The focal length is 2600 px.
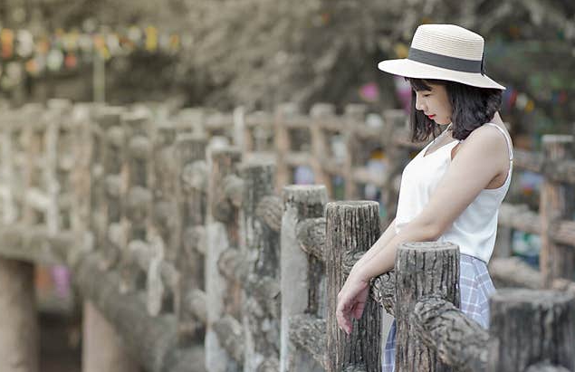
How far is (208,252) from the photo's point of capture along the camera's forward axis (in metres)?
12.2

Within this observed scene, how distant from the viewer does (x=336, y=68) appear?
84.1 feet

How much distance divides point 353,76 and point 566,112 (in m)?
4.31

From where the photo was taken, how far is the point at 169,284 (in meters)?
14.0

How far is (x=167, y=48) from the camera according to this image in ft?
119

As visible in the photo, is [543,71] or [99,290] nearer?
[99,290]

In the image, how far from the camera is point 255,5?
84.6 ft

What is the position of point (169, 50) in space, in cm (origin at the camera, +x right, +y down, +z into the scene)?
(-167, -193, 3683)

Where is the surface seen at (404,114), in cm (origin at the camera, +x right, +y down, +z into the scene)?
(75, -46, 1664)

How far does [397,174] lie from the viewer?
16397 mm

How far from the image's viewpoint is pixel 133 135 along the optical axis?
16260 millimetres

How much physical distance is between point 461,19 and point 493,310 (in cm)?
1562

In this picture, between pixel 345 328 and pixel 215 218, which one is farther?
pixel 215 218

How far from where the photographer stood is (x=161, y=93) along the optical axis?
41.6 metres

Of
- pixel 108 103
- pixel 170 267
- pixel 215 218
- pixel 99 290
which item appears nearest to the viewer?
pixel 215 218

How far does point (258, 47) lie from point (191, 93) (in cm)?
1536

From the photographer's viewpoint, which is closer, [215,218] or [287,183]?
[215,218]

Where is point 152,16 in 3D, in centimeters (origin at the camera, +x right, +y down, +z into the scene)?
(-181, -227, 3474)

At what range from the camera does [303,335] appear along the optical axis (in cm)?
875

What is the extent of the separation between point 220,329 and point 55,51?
94.9 ft

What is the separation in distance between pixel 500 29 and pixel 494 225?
15870 millimetres

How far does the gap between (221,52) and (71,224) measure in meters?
5.65

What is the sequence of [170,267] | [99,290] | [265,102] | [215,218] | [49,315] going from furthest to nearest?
1. [49,315]
2. [265,102]
3. [99,290]
4. [170,267]
5. [215,218]
